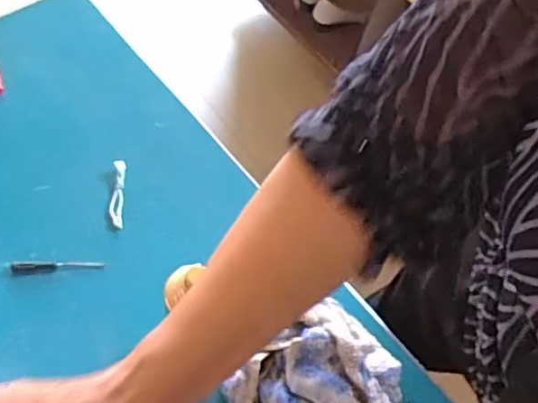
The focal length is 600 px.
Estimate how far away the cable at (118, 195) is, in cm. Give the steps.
Edge pixels: (119, 159), (114, 229)
Actual size across the view ≈ 7.1 cm
Apparent size = √((119 − 114)² + (229 − 159)²) = 70 px
Distance from the camera = focal length × actual size ÷ apparent size = 600 × 7.1 ÷ 70 = 60.9 cm
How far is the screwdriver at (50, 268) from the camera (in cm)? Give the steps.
Edge pixels: (8, 268), (102, 268)
Actual size across the view ≈ 9.0 cm
Apparent size = 102 − 8 = 94 px
Distance from the camera = focal length × actual size ÷ apparent size = 600 × 9.0 ÷ 94 = 57.4 cm
